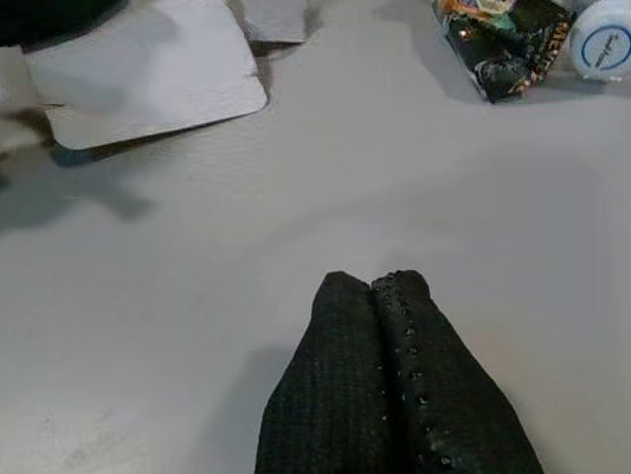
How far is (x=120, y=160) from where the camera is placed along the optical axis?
0.20 meters

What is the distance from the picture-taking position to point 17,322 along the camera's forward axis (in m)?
0.15

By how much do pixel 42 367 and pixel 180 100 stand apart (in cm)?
12.5

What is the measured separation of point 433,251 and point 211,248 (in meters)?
0.07

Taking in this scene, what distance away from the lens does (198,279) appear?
6.14 inches

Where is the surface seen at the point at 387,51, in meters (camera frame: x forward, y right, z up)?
(0.241, 0.036, 0.093)

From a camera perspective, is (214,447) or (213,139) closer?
(214,447)

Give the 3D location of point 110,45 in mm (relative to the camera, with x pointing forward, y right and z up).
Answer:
(215, -90, 84)

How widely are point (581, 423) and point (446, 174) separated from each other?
3.86 inches

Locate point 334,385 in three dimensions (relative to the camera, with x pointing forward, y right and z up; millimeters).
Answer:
(62, 2, -20)

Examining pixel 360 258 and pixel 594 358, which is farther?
pixel 360 258

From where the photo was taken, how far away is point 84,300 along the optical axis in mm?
155

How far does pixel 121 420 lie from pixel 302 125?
135 millimetres

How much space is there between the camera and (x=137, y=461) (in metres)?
0.12

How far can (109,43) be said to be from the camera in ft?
0.70

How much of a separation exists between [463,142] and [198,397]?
137 millimetres

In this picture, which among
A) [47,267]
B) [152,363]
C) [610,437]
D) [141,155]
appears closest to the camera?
[610,437]

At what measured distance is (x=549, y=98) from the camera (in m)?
0.21

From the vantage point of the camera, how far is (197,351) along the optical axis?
0.451 ft

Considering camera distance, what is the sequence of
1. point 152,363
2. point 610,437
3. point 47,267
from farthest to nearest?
point 47,267
point 152,363
point 610,437

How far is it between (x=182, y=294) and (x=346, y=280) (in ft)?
0.25

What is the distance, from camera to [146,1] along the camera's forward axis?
0.23 metres

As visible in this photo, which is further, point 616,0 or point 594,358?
point 616,0
